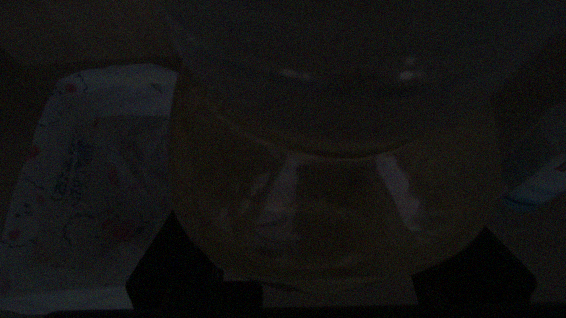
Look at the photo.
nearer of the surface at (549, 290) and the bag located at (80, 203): surface at (549, 290)
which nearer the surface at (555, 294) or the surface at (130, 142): surface at (555, 294)
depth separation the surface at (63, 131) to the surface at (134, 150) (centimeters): 9.1
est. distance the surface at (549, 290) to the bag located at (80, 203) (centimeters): 57.7
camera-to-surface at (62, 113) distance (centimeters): 37.7
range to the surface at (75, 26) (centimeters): 57.7
